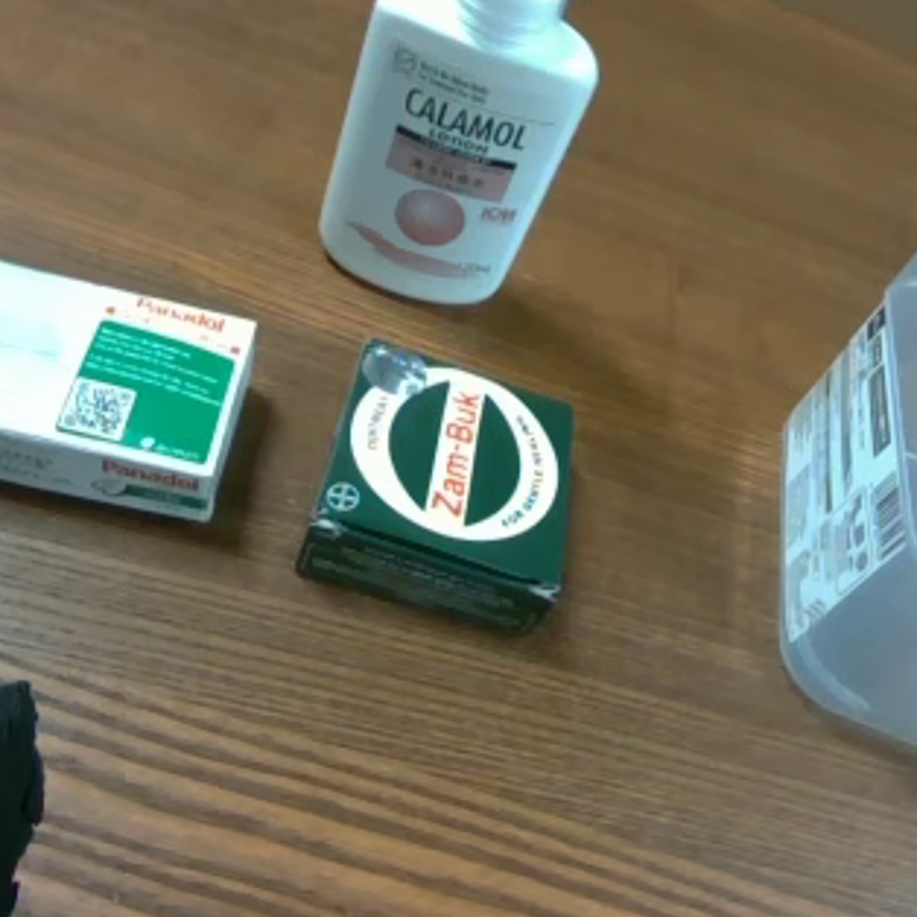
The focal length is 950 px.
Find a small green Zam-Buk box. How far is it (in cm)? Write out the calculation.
Pixel: (445, 500)
Opposite edges: (333, 455), (565, 525)
Apparent span = √((565 - 333)² + (525 - 455)²) = 242 px
True span ≈ 6.0 cm
Depth = focal length × true span / apparent span = 950 × 6.0 / 242 = 23.6 cm
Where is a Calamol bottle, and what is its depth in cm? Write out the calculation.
Pixel: (477, 71)
Opposite edges: (364, 54), (582, 110)
Apparent span = √((582 - 364)² + (110 - 54)²) = 225 px
True span ≈ 6.0 cm
Depth = focal length × true span / apparent span = 950 × 6.0 / 225 = 25.3 cm
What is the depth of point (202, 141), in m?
0.326
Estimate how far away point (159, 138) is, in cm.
32.0
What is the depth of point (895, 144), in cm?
50.2
